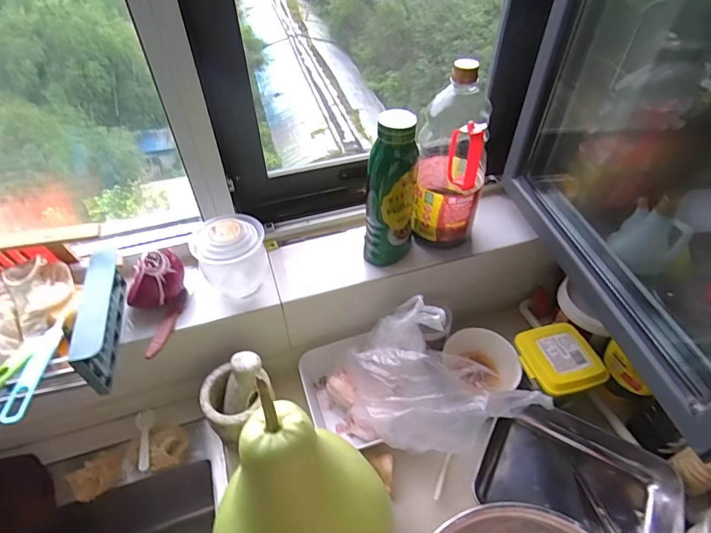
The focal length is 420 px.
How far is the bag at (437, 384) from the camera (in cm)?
62.4
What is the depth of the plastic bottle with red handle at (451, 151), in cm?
67.2
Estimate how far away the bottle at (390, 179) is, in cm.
65.5
